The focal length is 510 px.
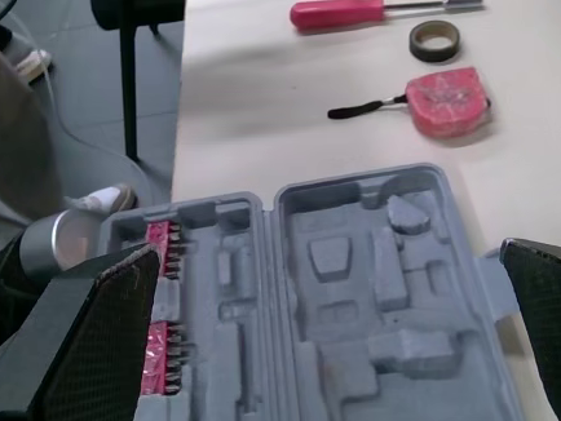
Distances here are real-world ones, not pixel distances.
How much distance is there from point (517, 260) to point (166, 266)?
0.285 meters

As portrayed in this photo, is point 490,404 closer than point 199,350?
Yes

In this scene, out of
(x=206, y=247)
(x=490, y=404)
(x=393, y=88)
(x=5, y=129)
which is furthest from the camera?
(x=5, y=129)

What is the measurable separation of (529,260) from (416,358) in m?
0.215

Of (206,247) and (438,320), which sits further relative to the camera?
(206,247)

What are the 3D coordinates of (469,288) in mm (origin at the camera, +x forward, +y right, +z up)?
(303, 115, -47)

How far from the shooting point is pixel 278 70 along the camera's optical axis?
456 mm

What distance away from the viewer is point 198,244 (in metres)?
0.364

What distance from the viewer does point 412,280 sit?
1.048 ft

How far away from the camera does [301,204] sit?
0.362 meters

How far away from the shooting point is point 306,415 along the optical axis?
277 mm

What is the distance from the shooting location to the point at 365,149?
1.285 feet

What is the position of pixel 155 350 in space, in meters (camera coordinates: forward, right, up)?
(0.313, -0.077, -0.086)

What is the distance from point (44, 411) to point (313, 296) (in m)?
0.275

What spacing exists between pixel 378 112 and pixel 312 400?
0.768 ft

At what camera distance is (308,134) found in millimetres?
408

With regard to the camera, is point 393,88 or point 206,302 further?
point 393,88

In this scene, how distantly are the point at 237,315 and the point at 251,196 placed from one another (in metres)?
0.084

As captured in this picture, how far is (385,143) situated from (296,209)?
0.298 feet

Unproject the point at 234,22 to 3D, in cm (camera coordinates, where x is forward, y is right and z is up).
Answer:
(50.4, -4.5, 18.6)

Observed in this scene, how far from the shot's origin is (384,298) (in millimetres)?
309

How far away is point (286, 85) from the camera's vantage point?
444 millimetres

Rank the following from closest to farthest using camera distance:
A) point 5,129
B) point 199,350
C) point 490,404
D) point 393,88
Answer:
point 490,404 < point 199,350 < point 393,88 < point 5,129
